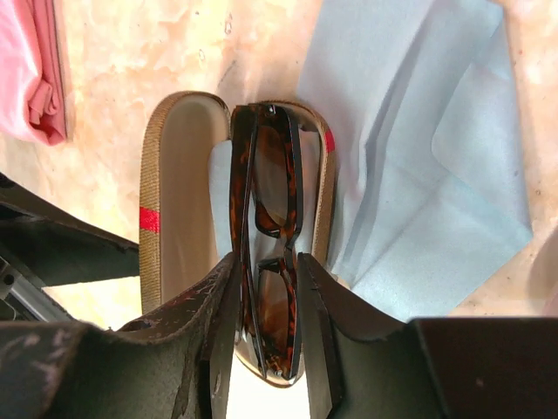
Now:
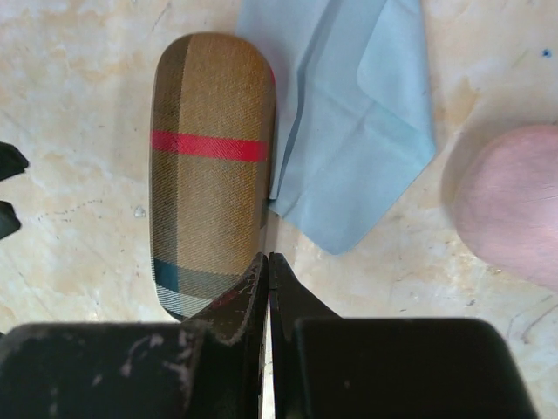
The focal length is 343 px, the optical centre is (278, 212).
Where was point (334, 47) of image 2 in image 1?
[405, 113]
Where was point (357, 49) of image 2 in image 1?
[433, 117]
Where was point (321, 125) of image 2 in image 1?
[387, 195]
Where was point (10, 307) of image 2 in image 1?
[101, 317]
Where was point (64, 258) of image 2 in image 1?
hidden
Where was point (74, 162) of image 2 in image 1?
hidden
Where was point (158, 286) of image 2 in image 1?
hidden
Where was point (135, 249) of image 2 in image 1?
hidden
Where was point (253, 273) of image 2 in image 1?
on the gripper
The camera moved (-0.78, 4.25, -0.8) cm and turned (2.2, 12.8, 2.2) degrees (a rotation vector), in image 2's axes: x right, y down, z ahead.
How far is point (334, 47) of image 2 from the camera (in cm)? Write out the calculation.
In image 1: (405, 113)
Lens distortion: small
Without the rotation = (405, 113) rotated by (-2.2, -12.8, -2.2) degrees = (319, 129)
Disparity in y = 129 - 47 = 82 px
Pixels from centre = 129 - 212 = -83 px
Depth = (focal length × move down - pixels from centre × move ahead) / disparity = (343 × 4.25 - (-83) × (-0.8)) / 82 = (1457.75 - 66.4) / 82 = 1391.35 / 82 = 17.0 cm
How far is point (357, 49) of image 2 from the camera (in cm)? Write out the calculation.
In image 1: (433, 117)
Lens distortion: small
Without the rotation = (433, 117) rotated by (-2.2, -12.8, -2.2) degrees = (344, 133)
Disparity in y = 133 - 49 = 84 px
Pixels from centre = 133 - 212 = -79 px
Depth = (focal length × move down - pixels from centre × move ahead) / disparity = (343 × 4.25 - (-79) × (-0.8)) / 84 = (1457.75 - 63.2) / 84 = 1394.55 / 84 = 16.6 cm
